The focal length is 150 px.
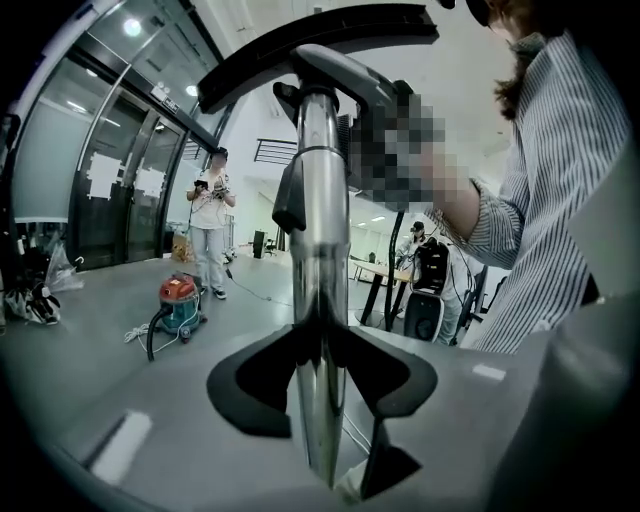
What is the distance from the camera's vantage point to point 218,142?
2768 mm

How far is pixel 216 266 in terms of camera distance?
1652 millimetres

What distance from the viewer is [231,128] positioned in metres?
2.772

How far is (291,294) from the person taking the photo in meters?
2.400

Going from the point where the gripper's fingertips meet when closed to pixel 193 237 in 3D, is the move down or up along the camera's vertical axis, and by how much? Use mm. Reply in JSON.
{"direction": "up", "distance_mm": 246}

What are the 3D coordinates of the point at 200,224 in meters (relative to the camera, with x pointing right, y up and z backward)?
(-1.365, 0.337, -1.454)

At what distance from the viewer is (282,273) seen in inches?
141.39

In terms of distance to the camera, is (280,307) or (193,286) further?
(280,307)

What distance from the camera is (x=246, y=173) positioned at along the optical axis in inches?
160.33

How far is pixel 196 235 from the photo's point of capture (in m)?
1.474

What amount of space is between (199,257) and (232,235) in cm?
262.7

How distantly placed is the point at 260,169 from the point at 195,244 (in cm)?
358.5

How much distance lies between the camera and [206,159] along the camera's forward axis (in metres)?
2.792

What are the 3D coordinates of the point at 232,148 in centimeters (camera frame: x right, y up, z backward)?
(-223.8, 271.6, -310.0)

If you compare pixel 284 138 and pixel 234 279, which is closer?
pixel 234 279

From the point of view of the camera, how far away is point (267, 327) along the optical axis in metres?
1.368

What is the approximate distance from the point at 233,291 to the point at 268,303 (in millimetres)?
569

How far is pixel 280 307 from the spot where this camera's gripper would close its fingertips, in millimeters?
1911

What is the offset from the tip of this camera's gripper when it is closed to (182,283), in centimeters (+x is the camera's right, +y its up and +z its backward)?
(-104.2, -17.1, -78.8)

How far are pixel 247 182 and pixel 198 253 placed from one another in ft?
12.348

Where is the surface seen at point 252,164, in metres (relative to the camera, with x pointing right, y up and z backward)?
(-2.074, 2.770, -4.051)

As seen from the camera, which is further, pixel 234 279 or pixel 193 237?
pixel 234 279

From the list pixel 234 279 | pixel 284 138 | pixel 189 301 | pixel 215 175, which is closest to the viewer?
pixel 189 301

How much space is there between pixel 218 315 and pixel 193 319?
1.213 feet

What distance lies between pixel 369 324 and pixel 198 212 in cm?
252.7

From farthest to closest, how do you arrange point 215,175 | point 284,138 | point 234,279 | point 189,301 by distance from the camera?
point 284,138 → point 234,279 → point 215,175 → point 189,301
